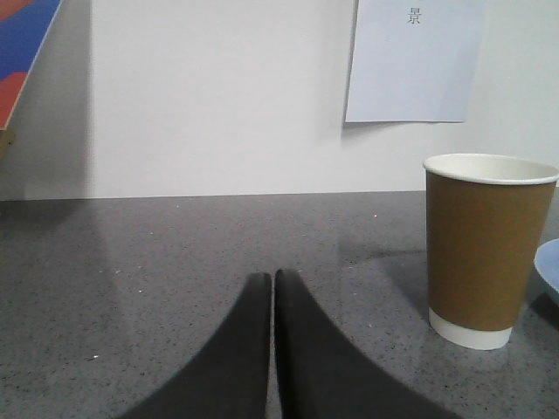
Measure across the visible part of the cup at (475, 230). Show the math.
Actual span ≈ 14.6 cm
Endpoints: (449, 341), (494, 156)
Span in pixels = √((494 - 449)² + (341 - 156)²) = 190 px
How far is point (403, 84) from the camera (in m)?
0.649
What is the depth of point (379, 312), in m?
0.356
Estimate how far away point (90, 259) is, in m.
0.451
